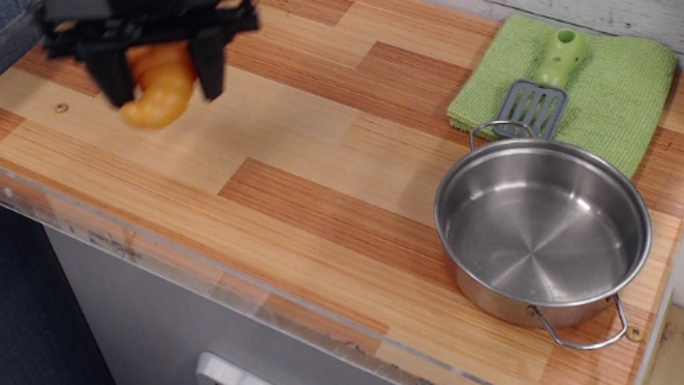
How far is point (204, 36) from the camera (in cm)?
39.6
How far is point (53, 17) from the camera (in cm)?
38.1
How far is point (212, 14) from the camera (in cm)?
39.8
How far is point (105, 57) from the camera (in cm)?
39.5
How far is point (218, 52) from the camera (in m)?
0.406
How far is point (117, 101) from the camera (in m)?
0.421
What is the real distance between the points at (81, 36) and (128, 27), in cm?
2.2
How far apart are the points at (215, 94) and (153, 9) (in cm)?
6.4
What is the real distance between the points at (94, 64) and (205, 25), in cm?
5.5
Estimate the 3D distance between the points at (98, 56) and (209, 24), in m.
0.053
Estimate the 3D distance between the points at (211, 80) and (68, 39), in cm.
6.9
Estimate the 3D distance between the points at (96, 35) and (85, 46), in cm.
0.8
